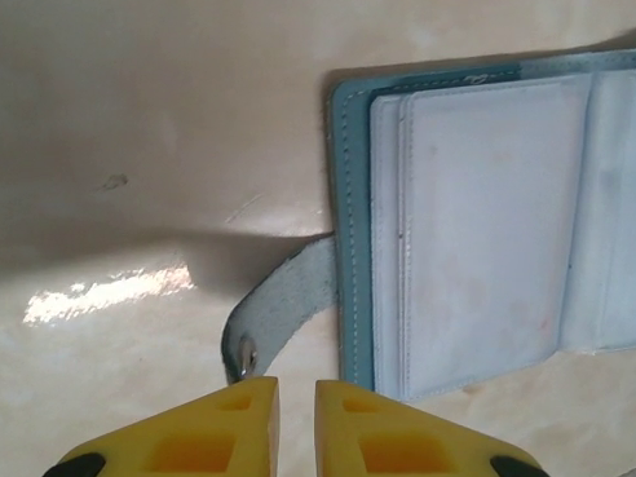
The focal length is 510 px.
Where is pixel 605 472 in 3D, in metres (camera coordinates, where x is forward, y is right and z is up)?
(0.238, 0.130, -0.106)

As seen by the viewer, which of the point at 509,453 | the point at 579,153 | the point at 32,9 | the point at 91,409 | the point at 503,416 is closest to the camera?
the point at 509,453

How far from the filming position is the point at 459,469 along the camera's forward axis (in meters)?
0.064

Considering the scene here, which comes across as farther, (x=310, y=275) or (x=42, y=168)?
(x=310, y=275)

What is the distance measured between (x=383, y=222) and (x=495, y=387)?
0.091m

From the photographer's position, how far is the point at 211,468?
0.074 metres

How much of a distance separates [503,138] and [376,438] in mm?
99

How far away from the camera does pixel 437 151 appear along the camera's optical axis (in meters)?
0.136

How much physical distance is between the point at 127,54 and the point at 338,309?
8.9cm

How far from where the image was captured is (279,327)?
5.08 inches

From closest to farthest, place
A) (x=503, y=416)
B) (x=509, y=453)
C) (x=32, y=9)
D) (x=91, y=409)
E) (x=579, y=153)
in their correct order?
(x=509, y=453) < (x=32, y=9) < (x=91, y=409) < (x=579, y=153) < (x=503, y=416)

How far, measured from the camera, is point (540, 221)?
157 mm

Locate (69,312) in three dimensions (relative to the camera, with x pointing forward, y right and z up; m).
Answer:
(0.123, -0.061, -0.018)

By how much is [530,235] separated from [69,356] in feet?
0.444

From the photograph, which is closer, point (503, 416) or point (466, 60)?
point (466, 60)

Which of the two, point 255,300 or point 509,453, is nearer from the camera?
point 509,453

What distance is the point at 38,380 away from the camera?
0.126 meters

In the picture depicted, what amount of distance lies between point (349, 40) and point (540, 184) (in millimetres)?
72

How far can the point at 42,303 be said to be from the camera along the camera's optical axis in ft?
0.393

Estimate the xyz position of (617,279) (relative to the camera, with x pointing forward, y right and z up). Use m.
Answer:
(0.178, 0.102, -0.014)

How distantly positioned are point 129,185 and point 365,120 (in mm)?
60

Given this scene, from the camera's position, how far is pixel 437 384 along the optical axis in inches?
6.51

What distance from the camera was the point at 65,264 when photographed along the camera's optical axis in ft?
0.389
